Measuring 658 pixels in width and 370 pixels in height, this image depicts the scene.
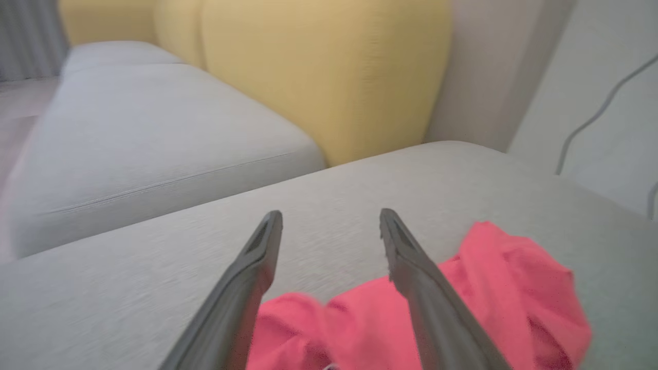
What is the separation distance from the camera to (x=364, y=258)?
0.241m

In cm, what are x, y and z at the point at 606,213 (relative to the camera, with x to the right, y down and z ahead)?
(43.0, 2.7, 36.5)

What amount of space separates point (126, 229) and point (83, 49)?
2.147 meters

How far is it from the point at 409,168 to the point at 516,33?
43.5 centimetres

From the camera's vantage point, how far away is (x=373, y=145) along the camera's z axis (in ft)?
2.026

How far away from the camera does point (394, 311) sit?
0.533 feet

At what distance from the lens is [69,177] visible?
0.374m

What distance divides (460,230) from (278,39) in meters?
0.684

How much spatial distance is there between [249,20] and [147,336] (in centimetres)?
91.0

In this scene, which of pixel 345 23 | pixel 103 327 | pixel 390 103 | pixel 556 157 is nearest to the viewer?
pixel 103 327

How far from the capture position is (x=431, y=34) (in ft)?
1.773

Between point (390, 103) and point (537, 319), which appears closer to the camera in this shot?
point (537, 319)

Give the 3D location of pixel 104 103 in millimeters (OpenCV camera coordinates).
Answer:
(-569, -234, 612)

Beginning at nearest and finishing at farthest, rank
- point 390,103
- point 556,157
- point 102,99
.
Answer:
point 390,103 < point 102,99 < point 556,157

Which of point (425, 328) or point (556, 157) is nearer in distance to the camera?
point (425, 328)

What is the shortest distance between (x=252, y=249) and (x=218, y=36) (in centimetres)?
122.4

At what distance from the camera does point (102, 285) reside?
20.3 cm

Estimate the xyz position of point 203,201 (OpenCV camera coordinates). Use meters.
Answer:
(-0.222, 0.009, 0.443)

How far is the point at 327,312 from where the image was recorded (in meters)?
0.161

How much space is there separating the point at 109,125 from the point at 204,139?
21.2cm

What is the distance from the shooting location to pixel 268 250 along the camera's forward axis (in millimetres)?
85

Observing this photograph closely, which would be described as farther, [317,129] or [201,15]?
[201,15]

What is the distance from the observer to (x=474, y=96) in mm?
639
